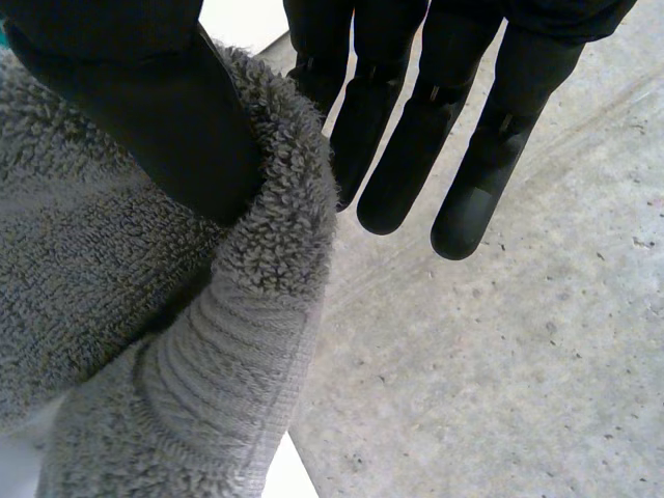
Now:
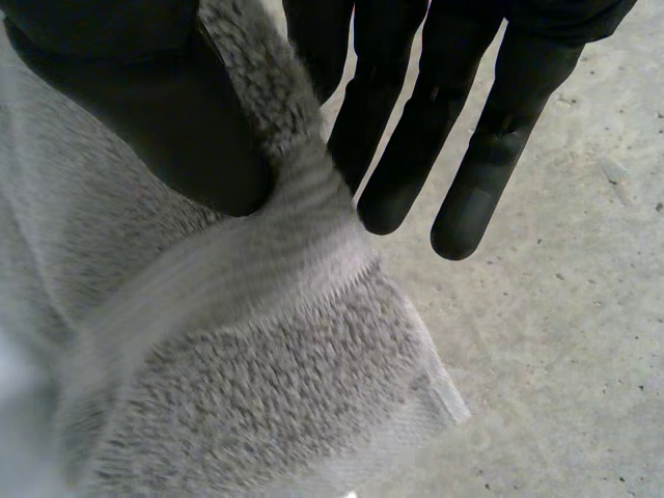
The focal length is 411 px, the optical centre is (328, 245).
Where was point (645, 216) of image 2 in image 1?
out of view
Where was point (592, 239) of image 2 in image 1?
out of view
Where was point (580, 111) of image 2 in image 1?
[660, 254]
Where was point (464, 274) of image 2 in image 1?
[577, 454]
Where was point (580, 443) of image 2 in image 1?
out of view
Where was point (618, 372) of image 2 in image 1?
out of view
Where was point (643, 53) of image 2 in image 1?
out of view
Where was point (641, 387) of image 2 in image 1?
out of view
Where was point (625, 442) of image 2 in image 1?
out of view
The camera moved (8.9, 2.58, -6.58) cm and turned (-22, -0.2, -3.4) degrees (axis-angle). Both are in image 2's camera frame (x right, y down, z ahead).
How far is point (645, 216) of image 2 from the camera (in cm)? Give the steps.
In image 1: out of view, so can't triangulate
Depth by eye ≈ 54.2 cm
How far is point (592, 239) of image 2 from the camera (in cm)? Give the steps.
In image 1: out of view, so can't triangulate
Depth by eye ≈ 56.3 cm
